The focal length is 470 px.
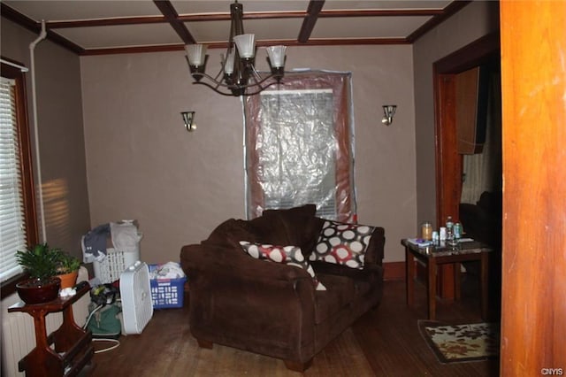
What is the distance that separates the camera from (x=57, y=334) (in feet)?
10.6

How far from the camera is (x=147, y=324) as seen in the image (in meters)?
4.06

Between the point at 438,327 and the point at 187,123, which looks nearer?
the point at 438,327

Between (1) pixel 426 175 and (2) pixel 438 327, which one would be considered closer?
(2) pixel 438 327

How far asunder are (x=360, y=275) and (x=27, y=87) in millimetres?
3121

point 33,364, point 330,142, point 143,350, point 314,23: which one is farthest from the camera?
point 330,142

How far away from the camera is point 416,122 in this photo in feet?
16.6

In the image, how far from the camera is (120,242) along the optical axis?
4.52 metres

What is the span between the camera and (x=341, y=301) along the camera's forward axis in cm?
342

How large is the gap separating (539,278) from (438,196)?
3.72 metres

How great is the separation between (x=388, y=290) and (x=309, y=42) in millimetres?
2691

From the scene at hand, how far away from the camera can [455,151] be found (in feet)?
14.7

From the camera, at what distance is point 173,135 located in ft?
16.4

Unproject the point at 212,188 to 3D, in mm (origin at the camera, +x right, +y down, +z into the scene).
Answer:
(-758, -5, 5059)

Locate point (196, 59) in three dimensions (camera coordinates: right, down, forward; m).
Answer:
(-0.57, -0.85, 3.09)

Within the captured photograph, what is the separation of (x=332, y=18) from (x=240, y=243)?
85.8 inches

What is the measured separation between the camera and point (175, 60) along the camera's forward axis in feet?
16.2

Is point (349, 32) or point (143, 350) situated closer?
point (143, 350)

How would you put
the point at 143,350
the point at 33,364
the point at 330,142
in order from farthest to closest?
the point at 330,142 → the point at 143,350 → the point at 33,364

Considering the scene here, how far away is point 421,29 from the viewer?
4.53m

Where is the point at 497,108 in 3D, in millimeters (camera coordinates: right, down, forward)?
(2447, -913, 5352)

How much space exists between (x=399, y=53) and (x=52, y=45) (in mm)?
3442

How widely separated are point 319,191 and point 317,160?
334 millimetres
